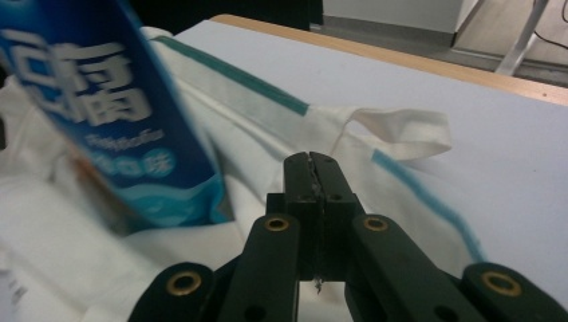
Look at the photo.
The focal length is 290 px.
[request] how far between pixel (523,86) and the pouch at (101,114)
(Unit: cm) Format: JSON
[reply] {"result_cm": 38.7}
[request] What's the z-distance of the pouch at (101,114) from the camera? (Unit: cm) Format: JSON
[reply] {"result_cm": 12.8}
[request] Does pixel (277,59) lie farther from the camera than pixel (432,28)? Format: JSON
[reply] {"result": false}
